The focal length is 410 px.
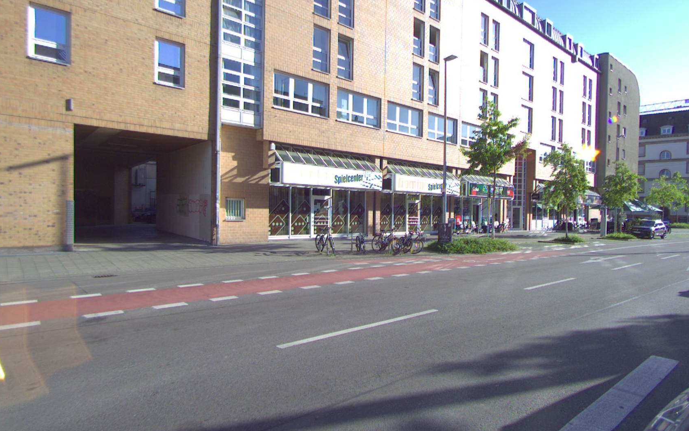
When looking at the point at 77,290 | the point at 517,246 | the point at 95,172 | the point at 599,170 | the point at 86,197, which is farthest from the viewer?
the point at 599,170

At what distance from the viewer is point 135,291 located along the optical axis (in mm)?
8067

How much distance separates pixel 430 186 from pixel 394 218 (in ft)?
9.85

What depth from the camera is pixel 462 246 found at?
18.3 meters

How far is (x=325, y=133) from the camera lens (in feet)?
69.2

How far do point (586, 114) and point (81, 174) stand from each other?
158 ft

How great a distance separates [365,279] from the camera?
32.3 ft

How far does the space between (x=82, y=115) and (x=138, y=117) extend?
1816 mm

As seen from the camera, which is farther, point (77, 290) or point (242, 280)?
point (242, 280)

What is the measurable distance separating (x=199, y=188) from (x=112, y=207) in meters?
14.8

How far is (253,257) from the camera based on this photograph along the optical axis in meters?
14.2

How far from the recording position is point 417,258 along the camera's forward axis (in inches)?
592

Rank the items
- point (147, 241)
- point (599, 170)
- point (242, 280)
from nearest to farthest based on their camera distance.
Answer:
1. point (242, 280)
2. point (147, 241)
3. point (599, 170)

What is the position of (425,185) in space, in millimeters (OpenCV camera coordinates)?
(5157, -1839, 25705)

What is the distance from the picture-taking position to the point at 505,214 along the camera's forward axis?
34696 millimetres

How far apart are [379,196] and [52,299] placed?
19072mm

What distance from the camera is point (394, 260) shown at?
14.1 metres

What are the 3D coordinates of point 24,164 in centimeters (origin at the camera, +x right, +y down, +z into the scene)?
(-1044, -158, 1322)

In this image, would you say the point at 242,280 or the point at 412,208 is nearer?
the point at 242,280

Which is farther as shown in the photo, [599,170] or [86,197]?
[599,170]

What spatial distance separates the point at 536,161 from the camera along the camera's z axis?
36944mm

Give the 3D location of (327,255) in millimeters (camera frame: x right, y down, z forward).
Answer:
(-635, 1454, 15264)

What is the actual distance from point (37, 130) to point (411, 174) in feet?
59.9
